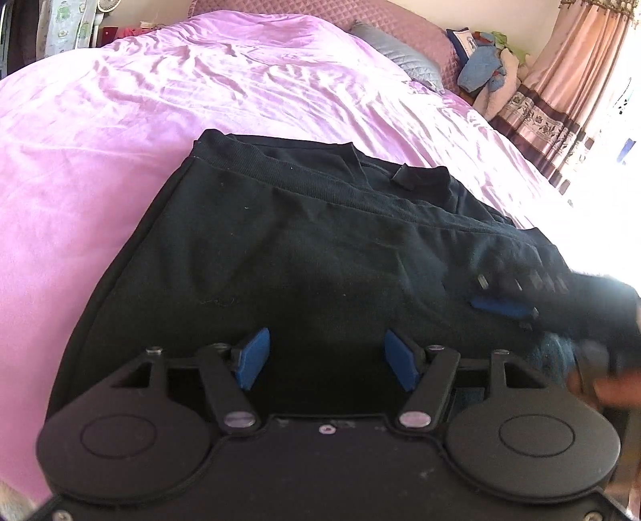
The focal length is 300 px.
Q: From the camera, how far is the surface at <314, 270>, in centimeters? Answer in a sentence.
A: From where the picture was taken, the surface at <314, 270> is about 18.4 centimeters away.
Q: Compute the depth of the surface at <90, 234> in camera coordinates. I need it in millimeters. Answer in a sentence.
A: The estimated depth of the surface at <90, 234> from the camera is 162 millimeters.
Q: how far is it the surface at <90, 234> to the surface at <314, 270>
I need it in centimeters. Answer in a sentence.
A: The distance from the surface at <90, 234> to the surface at <314, 270> is 16.2 centimeters.
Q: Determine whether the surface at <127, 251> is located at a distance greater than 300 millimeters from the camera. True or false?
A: False.
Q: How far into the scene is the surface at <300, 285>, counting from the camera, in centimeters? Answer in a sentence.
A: Seen from the camera, the surface at <300, 285> lies at a depth of 17.5 centimeters.
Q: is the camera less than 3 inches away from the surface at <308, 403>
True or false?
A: False.
